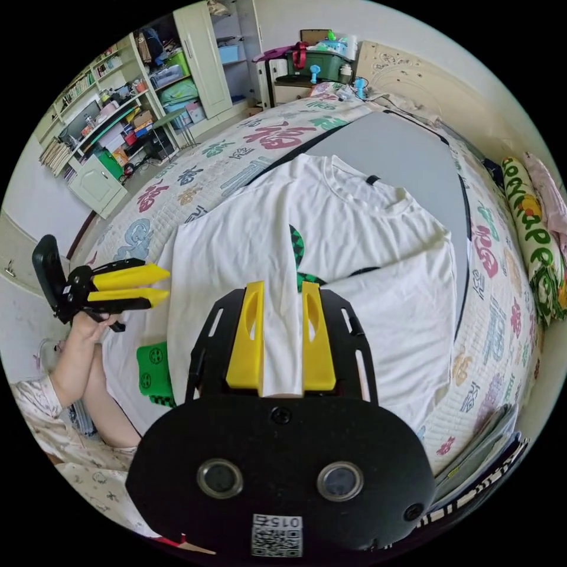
**Question:** What's the depth to the spot at <397, 290>?
A. 23.4 centimeters
B. 40.6 centimeters
**Answer:** B.

**Question:** How much distance separates the camera from the spot at <403, 259>?
A. 282.6 centimeters
B. 152.9 centimeters
C. 82.7 centimeters
D. 44.7 centimeters
**Answer:** D.

**Question:** Distance of the spot at <148, 230> from the lens?
A. 130.3 centimeters
B. 62.8 centimeters
**Answer:** B.

